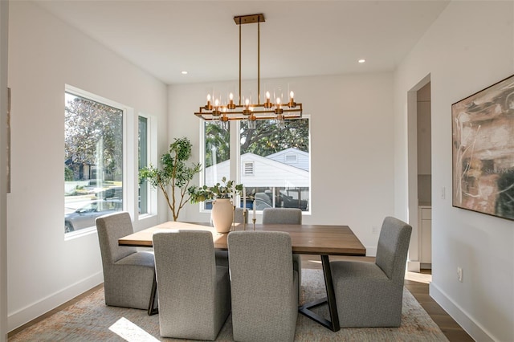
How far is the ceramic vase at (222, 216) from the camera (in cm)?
295.5
